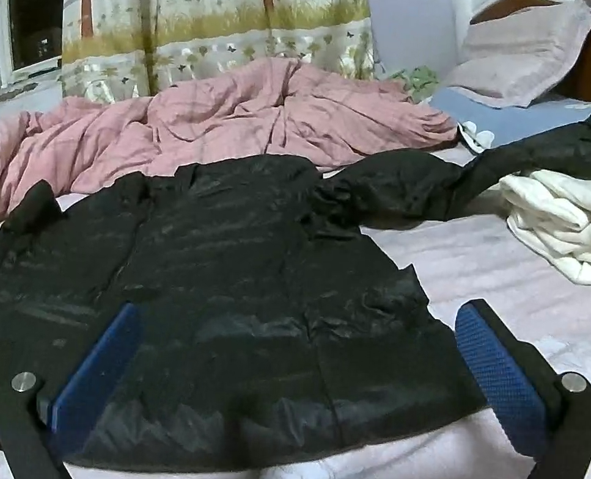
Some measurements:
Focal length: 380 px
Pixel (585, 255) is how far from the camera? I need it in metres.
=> 0.280 metres
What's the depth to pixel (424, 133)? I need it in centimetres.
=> 66.8 centimetres
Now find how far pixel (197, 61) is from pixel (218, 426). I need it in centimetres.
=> 131.7 centimetres
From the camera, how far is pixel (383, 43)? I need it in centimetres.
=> 131.3 centimetres
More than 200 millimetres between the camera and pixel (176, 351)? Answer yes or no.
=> yes
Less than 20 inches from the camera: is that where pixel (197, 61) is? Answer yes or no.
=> no
